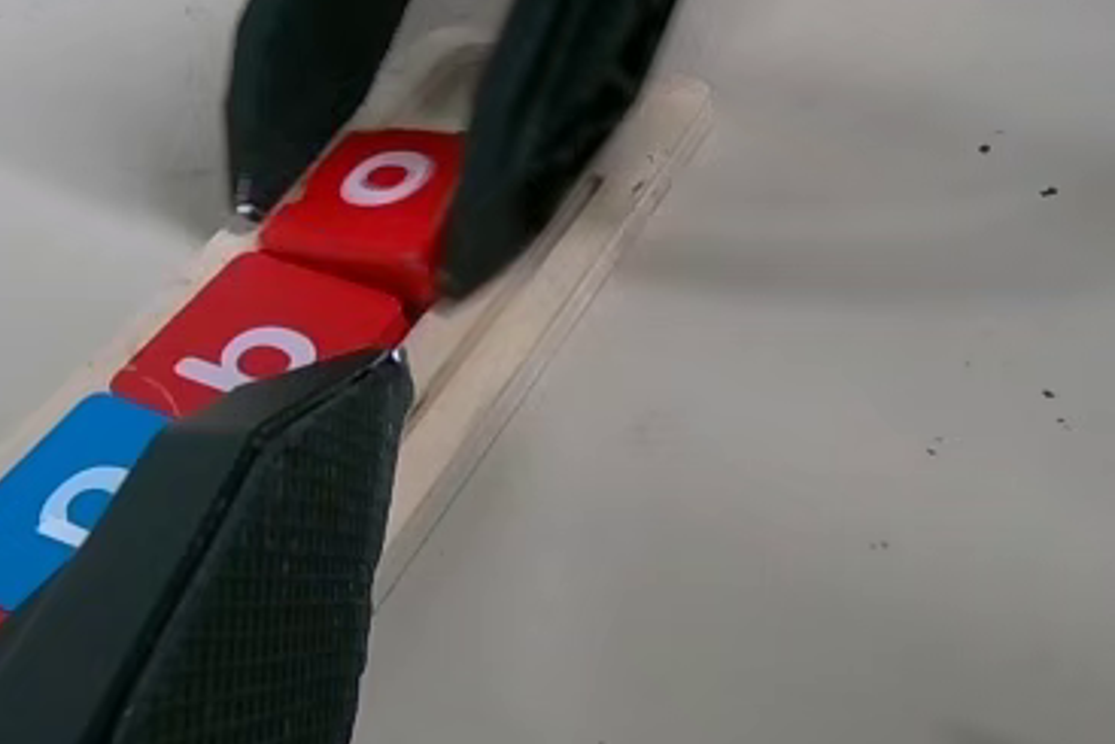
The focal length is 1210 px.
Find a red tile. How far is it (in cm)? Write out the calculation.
Location: (271, 314)
Edges: (125, 364), (359, 287)
Size in pixels = √((359 − 125)² + (364 − 287)²) = 246 px
Real size ≈ 3.3 cm
Depth = focal length × real size / size in pixels = 1210 × 3.3 / 246 = 16.2 cm
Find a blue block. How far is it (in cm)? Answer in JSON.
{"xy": [22, 532], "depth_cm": 14.5}
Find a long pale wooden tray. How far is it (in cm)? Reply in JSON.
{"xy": [481, 350], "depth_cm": 17.6}
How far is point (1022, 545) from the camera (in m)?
0.15
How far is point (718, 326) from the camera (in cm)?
18.3
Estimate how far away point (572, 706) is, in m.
0.14
